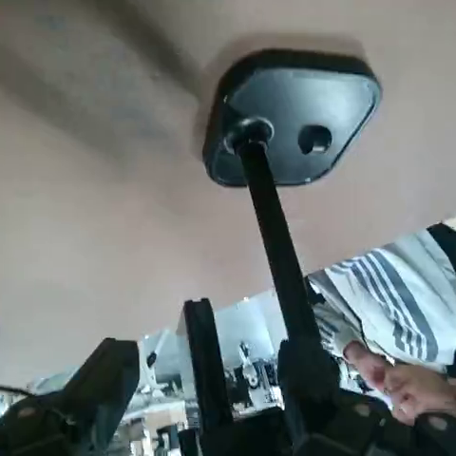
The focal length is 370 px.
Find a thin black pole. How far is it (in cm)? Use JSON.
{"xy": [285, 270], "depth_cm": 22.4}
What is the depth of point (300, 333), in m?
0.204
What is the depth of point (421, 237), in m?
0.836
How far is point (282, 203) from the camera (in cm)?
40.8
